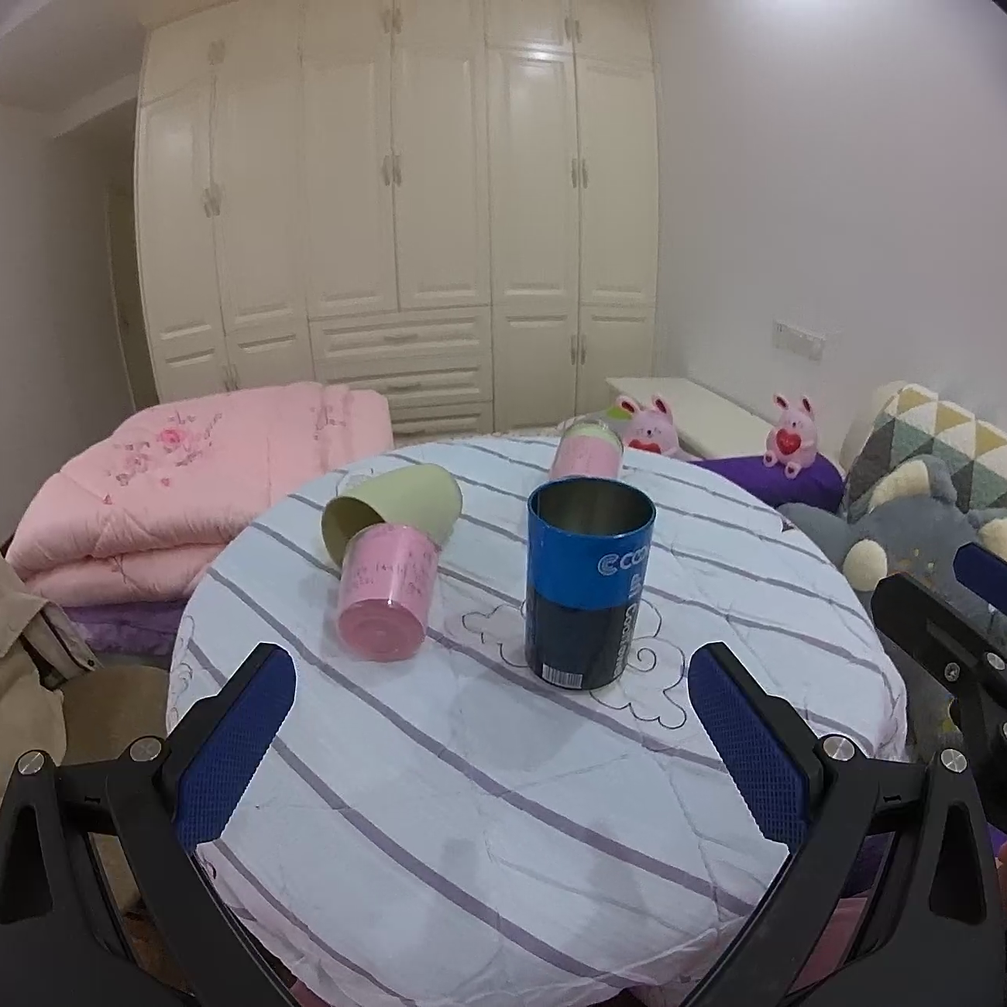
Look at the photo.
Operator: Let me know the depth of the blue cup at <569, 651>.
Robot: 9.7 inches
Operator: Let me know the depth of the small pink cup at <389, 561>.
Robot: 11.3 inches
Operator: Let me know the depth of the pale green cup at <423, 498>.
Robot: 14.2 inches
Operator: The length of the small pink cup at <389, 561> is what?
Robot: 3.5 inches
Operator: Hey, how wide's the blue cup at <569, 651>?
Robot: 2.4 inches
Operator: How wide must the gripper open to fit around the small pink cup at <389, 561>?
Robot: 2.2 inches
Operator: Distance of the blue cup at <569, 651> relative to the pale green cup at <423, 498>?
Robot: 6.7 inches
Operator: Before I go further, how long is the blue cup at <569, 651>?
Robot: 4.8 inches
